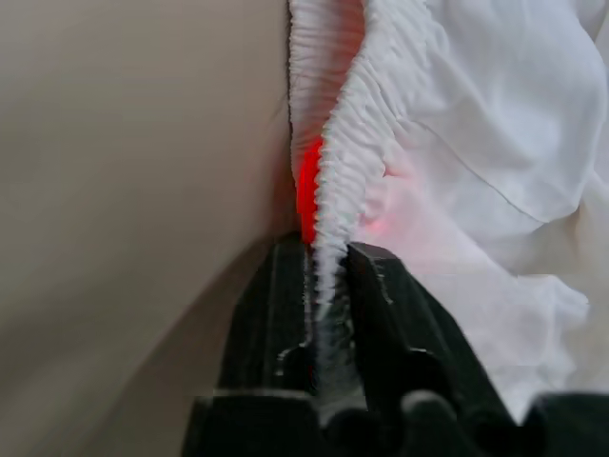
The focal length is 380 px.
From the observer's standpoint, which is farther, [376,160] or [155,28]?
[376,160]

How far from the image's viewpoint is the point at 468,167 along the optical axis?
4.95 inches

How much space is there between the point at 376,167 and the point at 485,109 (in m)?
0.050

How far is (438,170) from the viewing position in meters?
0.121

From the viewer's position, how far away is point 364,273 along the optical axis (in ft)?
0.249

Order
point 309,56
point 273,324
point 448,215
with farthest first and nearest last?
point 448,215
point 309,56
point 273,324

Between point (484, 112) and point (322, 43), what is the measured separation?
61 mm

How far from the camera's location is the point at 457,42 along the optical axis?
107 millimetres

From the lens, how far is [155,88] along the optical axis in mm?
75

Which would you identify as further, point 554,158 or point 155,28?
point 554,158

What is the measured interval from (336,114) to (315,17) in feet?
0.078

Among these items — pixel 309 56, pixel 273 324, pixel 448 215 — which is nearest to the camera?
pixel 273 324

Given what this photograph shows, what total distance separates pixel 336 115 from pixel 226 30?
0.030 m

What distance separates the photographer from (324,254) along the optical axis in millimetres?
83

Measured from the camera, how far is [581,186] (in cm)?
15.7

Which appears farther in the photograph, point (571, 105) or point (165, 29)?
point (571, 105)

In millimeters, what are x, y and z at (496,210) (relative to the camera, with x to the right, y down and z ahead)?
(72, -5, 138)

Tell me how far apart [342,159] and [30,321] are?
0.233 ft

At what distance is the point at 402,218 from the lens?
0.111 meters

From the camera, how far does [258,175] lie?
0.095 meters

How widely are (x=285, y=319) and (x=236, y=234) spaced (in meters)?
0.034

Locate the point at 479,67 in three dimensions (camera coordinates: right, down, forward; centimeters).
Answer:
(5.4, -4.8, 11.5)

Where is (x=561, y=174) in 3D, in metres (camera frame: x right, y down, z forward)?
(0.106, -0.020, 0.153)
